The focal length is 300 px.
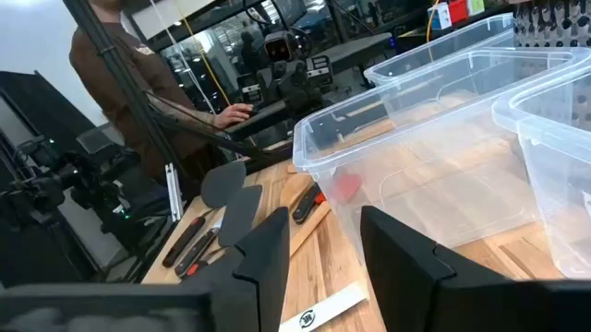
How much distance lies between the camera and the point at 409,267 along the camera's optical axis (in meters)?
0.068

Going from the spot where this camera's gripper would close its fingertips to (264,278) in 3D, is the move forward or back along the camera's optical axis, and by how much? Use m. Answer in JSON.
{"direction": "back", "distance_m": 0.047}

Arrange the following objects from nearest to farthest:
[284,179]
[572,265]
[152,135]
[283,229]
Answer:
[283,229]
[572,265]
[284,179]
[152,135]

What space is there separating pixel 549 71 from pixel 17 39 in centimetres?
396.3

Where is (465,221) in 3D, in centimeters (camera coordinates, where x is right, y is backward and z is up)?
(16.7, -29.9, -5.7)

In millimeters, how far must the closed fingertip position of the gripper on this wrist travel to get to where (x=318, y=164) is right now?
168

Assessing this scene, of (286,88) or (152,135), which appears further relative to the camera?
(152,135)

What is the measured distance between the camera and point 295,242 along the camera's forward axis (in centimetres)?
41.0

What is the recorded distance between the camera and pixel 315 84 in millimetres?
564

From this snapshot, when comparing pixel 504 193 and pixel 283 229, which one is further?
pixel 504 193

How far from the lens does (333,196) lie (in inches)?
11.59

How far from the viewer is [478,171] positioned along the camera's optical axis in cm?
26.2

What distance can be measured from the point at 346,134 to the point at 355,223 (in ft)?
0.501

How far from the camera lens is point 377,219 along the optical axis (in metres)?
0.091

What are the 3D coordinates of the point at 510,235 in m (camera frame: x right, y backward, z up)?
(0.203, -0.285, -0.069)

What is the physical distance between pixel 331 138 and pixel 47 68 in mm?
3688

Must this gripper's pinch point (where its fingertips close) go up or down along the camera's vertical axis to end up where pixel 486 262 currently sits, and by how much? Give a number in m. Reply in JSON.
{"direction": "down", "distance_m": 0.071}

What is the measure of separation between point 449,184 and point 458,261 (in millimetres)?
234

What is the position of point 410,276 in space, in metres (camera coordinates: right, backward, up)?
(0.025, -0.068, -0.025)

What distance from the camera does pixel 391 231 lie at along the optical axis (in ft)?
0.268

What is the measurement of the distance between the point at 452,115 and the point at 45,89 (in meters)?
3.514

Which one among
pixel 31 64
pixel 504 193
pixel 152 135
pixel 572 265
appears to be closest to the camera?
pixel 572 265

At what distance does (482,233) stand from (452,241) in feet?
0.100

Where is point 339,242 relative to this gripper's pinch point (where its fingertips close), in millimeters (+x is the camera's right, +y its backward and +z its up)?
(39, -267, -79)

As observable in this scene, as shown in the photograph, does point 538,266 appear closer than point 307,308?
Yes

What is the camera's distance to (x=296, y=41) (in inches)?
23.07

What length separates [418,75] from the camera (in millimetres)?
387
